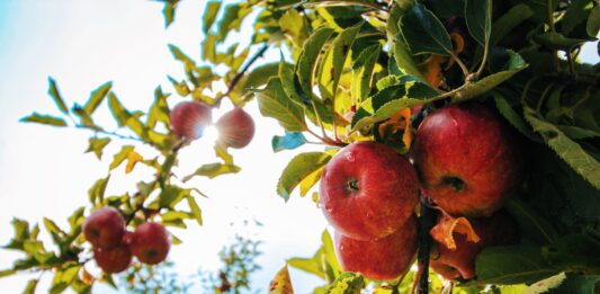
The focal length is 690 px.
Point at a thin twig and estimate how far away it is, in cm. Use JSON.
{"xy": [241, 74], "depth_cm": 102.7}
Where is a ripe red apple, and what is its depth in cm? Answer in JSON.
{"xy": [467, 159], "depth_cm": 45.3}
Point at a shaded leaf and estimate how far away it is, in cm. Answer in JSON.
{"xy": [311, 58], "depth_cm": 48.4}
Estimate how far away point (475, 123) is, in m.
0.45
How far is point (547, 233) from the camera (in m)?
0.47
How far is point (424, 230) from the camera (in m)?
0.49
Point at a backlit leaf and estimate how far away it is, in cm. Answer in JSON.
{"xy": [300, 171], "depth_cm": 50.1}
